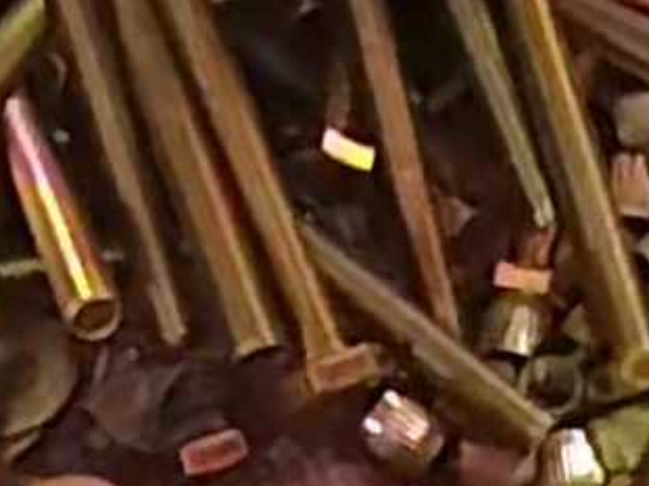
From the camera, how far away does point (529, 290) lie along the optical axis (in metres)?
0.274

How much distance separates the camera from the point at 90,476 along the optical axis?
0.841 feet

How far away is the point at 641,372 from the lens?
10.10 inches

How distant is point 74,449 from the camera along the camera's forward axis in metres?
0.259

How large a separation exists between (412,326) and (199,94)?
5.1cm

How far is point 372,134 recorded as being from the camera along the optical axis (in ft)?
0.903

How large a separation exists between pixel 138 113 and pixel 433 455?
0.242 feet

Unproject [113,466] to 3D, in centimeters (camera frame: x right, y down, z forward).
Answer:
(-3.4, 3.6, 25.7)

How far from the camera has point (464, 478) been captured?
25.4 centimetres

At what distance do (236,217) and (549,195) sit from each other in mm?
57

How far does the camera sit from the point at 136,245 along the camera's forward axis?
0.261m

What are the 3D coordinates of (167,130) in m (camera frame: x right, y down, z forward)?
(-0.026, -0.018, 0.258)

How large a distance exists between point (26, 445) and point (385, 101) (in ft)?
0.279

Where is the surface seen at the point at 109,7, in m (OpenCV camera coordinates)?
(-0.036, -0.039, 0.263)

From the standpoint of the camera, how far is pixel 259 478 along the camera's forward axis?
256mm

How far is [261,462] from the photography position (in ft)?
0.846

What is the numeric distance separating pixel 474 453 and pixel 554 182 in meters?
0.051
